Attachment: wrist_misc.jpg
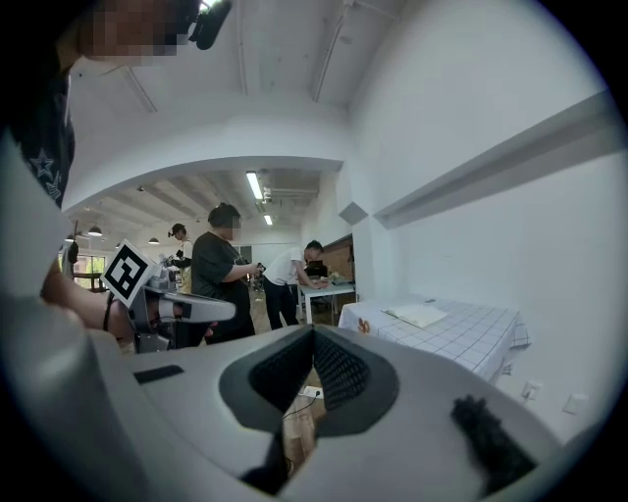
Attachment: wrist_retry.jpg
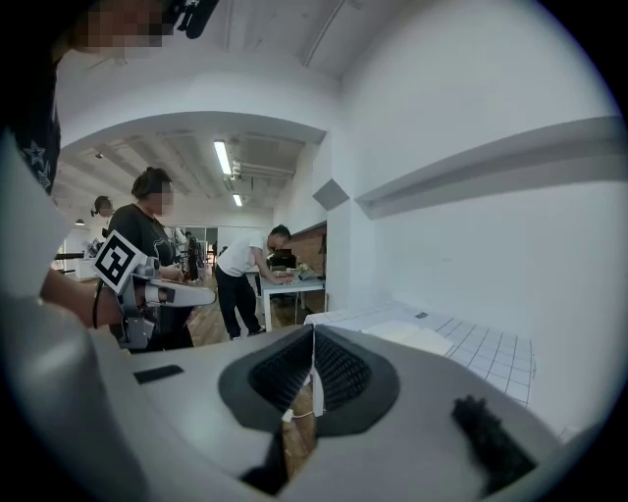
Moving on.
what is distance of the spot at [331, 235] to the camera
about 1.36 m
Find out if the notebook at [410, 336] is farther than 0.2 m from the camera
yes
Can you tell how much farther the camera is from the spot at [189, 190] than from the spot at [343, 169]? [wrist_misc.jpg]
about 1.89 m
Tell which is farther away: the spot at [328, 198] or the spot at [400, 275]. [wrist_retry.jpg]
the spot at [328, 198]
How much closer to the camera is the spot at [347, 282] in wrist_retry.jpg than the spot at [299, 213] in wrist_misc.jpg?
4.32 m
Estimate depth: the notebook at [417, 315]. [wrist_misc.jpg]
about 0.61 m
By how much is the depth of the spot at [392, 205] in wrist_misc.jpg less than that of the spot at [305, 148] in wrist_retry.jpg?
1.30 m
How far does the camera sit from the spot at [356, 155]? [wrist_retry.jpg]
about 1.02 m
